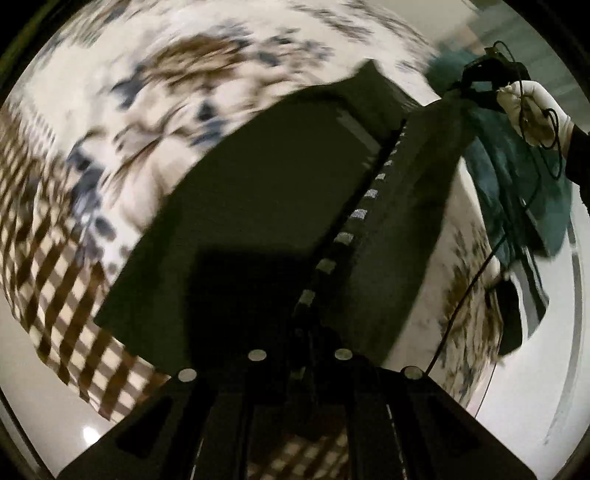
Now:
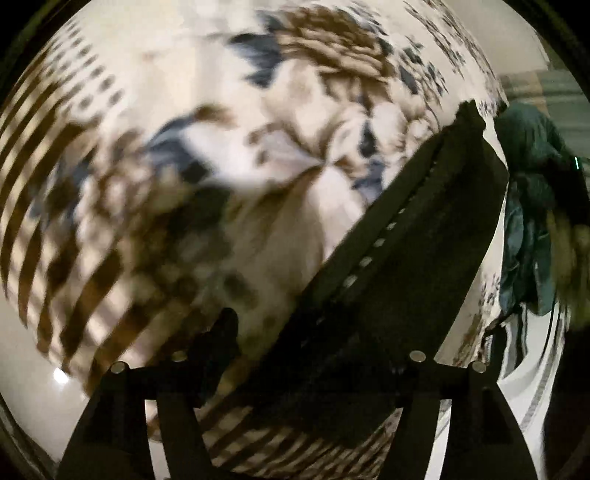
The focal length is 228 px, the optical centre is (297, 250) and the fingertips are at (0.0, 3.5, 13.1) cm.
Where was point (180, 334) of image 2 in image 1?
[72, 264]
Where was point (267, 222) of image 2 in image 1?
[121, 181]
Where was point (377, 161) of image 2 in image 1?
[216, 121]
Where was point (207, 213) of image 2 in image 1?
[88, 184]
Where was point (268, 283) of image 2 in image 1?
[120, 219]
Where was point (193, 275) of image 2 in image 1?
[80, 221]
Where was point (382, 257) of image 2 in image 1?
[221, 184]
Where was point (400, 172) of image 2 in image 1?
[247, 122]
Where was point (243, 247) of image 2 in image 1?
[107, 199]
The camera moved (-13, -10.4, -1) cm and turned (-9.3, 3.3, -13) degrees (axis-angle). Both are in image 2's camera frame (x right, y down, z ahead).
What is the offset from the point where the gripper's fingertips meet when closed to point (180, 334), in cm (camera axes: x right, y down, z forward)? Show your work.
Match in image 1: (72, 264)
Lens distortion: too large to triangulate
Depth by eye ≈ 12.1 cm
Right of the camera ≈ -7.3 cm
Down from the camera ≈ 5.2 cm
Offset = (right, down, depth) − fingertips = (-7.3, 5.2, 12.1) − (0.0, 3.5, 13.1) = (-7.3, 1.7, -1.0) cm
Would closing now pinch that exact spot? no
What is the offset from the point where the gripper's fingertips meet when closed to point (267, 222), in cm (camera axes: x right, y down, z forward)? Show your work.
Match in image 1: (121, 181)
Lens distortion: too large to triangulate
Depth by eye ≈ 14.1 cm
Right of the camera = (x − centre x) × depth / focal length = (267 − 297) × 14.1 / 228 = -1.9 cm
Down from the camera = (y − centre y) × depth / focal length = (222 − 250) × 14.1 / 228 = -1.7 cm
Offset = (right, down, depth) − fingertips = (-1.9, -1.7, 14.1) − (0.0, 3.5, 13.1) = (-1.9, -5.2, 1.0) cm
Would closing now pinch that exact spot? no
